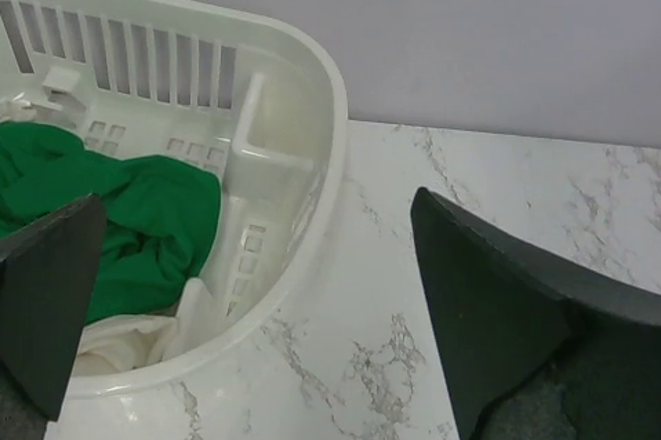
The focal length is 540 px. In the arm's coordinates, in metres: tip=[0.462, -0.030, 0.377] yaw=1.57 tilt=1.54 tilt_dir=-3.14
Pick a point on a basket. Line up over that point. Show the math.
Basket: at (224, 90)
Going straight down, the gripper lands at: (230, 435)
Gap right in the image ≈ -0.019 m
Gap up in the image ≈ 0.303 m
Image right, in the arm's axes = (cos(yaw), sin(yaw)) = (cos(1.57), sin(1.57)) = (0.001, 1.000)
Image up, in the arm's axes = (-sin(yaw), cos(yaw)) = (-1.000, 0.001)
Move = gap right × image right + gap up × image up = -0.019 × (0.001, 1.000) + 0.303 × (-1.000, 0.001) = (-0.303, -0.019) m
Goal = tip + move = (0.462, -0.030) + (-0.303, -0.019) = (0.159, -0.049) m
Distance to move = √((-0.303)² + (-0.019)²) = 0.304 m
Lined up before moving (within 0.02 m)? 0.304 ≥ 0.02, so no
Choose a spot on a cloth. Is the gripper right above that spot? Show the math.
Cloth: at (28, 168)
Going straight down, the gripper lands at: (230, 435)
Gap right in the image ≈ -0.177 m
Gap up in the image ≈ 0.179 m
Image right, in the arm's axes = (cos(yaw), sin(yaw)) = (cos(1.57), sin(1.57)) = (0.001, 1.000)
Image up, in the arm's axes = (-sin(yaw), cos(yaw)) = (-1.000, 0.001)
Move = gap right × image right + gap up × image up = -0.177 × (0.001, 1.000) + 0.179 × (-1.000, 0.001) = (-0.179, -0.177) m
Goal = tip + move = (0.462, -0.030) + (-0.179, -0.177) = (0.283, -0.207) m
Distance to move = √((-0.179)² + (-0.177)²) = 0.252 m
Lined up (within 0.02 m)? 0.252 ≥ 0.02, so no
